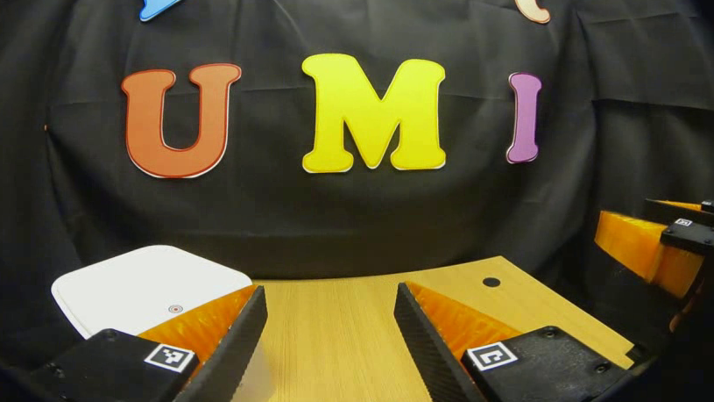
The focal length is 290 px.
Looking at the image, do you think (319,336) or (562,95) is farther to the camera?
(562,95)

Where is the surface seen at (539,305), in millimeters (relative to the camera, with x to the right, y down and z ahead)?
(477, 320, 573)

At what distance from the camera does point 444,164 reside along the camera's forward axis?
65.5 centimetres

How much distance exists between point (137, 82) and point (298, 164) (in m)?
0.476

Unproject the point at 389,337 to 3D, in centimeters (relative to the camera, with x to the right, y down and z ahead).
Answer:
(7.1, 32.1, 51.5)

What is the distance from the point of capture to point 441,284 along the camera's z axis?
2.303ft

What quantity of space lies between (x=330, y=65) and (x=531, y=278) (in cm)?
85.0

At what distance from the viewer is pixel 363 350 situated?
47.6 centimetres

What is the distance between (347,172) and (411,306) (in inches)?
20.19

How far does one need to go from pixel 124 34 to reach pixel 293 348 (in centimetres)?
94.8

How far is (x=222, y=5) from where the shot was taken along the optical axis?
471 mm

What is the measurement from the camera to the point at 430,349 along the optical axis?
0.303 feet

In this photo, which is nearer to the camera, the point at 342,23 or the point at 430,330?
the point at 430,330

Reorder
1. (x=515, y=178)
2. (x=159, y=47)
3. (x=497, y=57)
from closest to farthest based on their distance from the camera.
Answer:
(x=159, y=47) < (x=497, y=57) < (x=515, y=178)

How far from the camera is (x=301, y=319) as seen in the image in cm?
56.1

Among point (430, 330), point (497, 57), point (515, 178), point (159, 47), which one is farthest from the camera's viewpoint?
point (515, 178)

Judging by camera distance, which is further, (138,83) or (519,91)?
(519,91)

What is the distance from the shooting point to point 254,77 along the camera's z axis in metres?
0.533

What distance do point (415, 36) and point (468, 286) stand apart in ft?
2.437

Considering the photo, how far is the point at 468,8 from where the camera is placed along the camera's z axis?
56.7 centimetres

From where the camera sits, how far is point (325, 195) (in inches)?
24.50

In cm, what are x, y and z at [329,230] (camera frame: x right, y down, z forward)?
(-6.3, 7.9, 65.2)

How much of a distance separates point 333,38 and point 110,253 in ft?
2.877
